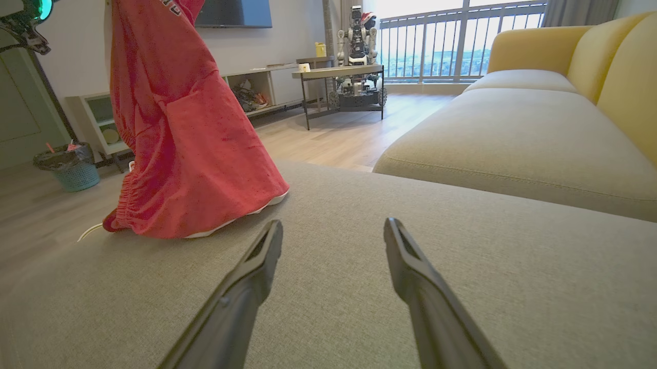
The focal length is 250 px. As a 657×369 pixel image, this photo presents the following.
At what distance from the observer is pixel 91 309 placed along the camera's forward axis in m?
0.24

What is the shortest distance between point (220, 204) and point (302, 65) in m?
2.18

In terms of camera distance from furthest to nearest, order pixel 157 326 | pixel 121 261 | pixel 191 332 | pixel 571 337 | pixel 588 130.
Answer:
1. pixel 588 130
2. pixel 121 261
3. pixel 157 326
4. pixel 571 337
5. pixel 191 332

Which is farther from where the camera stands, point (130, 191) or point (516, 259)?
point (130, 191)

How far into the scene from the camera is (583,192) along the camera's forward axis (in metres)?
0.43

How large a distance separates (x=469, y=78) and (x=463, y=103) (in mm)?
2979

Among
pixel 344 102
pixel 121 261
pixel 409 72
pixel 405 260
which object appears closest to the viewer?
pixel 405 260

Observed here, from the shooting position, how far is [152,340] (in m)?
0.20

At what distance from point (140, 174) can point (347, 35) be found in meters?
3.00

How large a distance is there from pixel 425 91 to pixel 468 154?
354.4cm

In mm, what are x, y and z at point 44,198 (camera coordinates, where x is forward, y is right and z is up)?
(1503, -1790, 47)

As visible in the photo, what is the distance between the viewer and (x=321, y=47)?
9.624 feet

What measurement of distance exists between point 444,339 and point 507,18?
160.33 inches

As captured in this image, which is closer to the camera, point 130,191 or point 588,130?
point 130,191

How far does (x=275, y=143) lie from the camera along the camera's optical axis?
1.99 m

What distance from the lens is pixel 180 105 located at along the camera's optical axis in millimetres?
278

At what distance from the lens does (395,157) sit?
0.62m

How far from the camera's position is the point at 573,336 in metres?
0.16

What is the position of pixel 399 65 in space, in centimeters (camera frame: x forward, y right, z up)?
(376.2, 104.1, 210.3)

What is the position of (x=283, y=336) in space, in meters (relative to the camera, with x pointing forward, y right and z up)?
(0.189, -0.034, -0.098)

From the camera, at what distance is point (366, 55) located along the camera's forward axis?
8.880 ft

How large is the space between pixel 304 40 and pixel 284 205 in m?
3.47

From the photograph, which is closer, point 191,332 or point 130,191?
point 191,332
